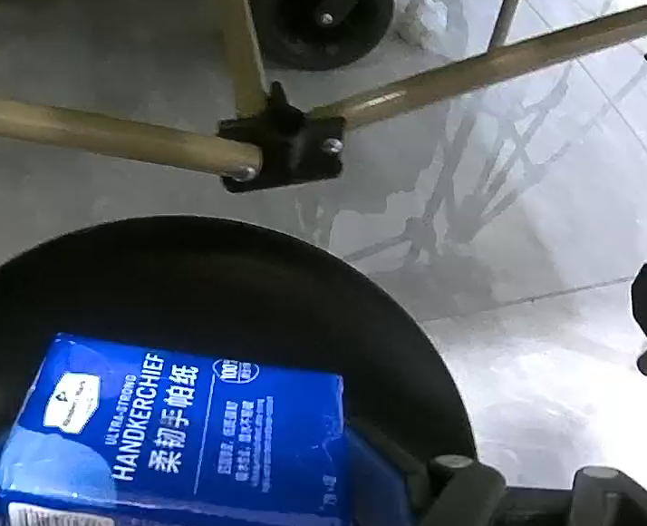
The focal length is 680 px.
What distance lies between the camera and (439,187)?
710mm

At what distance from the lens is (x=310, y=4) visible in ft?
2.41

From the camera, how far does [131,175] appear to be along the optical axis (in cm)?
65.2

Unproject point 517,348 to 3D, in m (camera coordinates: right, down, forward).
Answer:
(0.182, 0.077, 0.606)

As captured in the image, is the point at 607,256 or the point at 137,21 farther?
the point at 137,21

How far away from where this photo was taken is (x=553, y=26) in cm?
97.4

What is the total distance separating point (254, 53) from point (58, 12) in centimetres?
66.7

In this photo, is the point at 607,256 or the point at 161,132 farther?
the point at 607,256

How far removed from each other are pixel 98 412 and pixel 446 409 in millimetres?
153

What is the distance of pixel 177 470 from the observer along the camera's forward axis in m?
0.12

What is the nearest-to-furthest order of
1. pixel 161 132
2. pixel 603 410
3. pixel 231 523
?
pixel 231 523
pixel 161 132
pixel 603 410

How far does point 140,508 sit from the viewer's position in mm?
116

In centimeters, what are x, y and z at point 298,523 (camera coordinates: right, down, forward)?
(-0.3, 4.9, 12.1)

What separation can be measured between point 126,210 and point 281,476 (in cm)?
53.5

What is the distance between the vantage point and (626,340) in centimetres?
63.2

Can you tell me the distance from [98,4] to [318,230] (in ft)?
1.51

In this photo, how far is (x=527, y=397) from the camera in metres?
0.58

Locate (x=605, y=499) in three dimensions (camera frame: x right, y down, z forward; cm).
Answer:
(4.3, 3.4, 9.0)

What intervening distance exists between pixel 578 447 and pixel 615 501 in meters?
0.51

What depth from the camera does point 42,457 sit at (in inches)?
4.71

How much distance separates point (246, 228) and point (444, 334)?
36.1 centimetres

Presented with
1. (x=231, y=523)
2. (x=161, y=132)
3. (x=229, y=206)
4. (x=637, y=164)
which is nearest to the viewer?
(x=231, y=523)

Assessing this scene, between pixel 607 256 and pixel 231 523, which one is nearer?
pixel 231 523
